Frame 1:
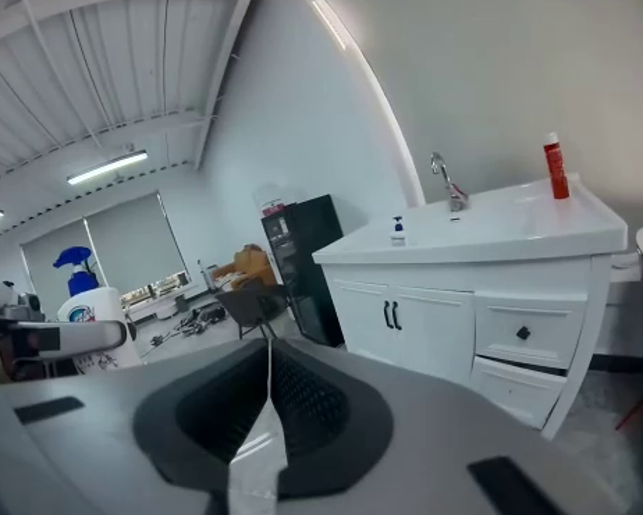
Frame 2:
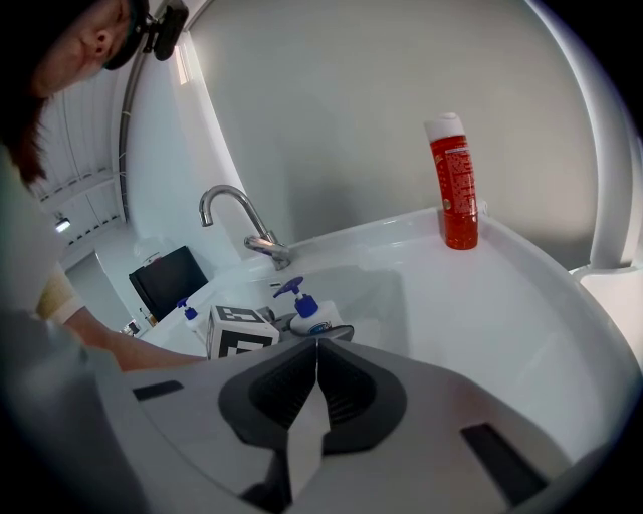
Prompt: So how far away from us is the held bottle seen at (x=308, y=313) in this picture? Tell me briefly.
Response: It's about 0.21 m away.

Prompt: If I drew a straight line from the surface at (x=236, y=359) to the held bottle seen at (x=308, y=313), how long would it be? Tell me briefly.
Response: I get 0.14 m.

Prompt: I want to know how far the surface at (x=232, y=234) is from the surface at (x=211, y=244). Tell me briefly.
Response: Best guess: 0.18 m.

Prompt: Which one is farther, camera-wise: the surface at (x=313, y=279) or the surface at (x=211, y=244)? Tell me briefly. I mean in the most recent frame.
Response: Farther: the surface at (x=211, y=244)

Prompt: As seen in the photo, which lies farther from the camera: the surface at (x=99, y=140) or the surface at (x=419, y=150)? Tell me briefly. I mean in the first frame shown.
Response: The surface at (x=99, y=140), by depth.

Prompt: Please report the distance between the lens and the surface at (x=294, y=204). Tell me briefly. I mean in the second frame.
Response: Roughly 0.53 m from the viewpoint.

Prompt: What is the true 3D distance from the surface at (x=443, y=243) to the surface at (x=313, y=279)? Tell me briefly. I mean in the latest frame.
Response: It comes to 0.27 m.

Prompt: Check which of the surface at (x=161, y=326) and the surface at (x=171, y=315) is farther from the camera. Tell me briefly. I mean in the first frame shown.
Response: Looks like the surface at (x=171, y=315).

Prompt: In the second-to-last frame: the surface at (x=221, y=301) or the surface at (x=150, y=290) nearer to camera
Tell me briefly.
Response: Looks like the surface at (x=221, y=301).

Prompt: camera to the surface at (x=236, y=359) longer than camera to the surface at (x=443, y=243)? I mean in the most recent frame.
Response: no

